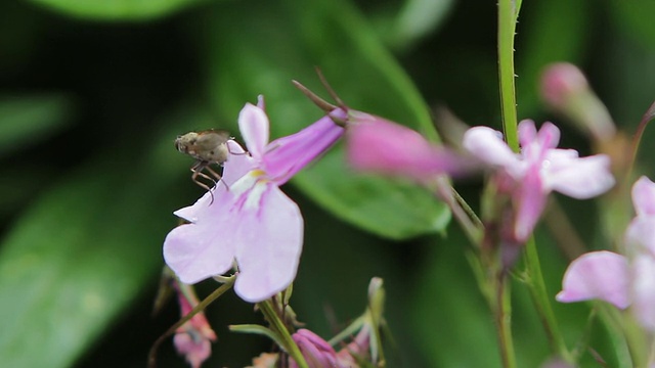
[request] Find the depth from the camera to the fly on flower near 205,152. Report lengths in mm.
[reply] around 162 millimetres
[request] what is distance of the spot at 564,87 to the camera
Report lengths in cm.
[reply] around 13.0 centimetres
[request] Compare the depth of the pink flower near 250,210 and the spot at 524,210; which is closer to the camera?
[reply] the spot at 524,210
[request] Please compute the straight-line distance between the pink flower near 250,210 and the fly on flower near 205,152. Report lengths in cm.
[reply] around 1.1 centimetres
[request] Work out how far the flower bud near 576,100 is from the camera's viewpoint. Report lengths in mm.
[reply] around 129 millimetres
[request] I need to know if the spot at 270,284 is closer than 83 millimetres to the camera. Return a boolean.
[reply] false
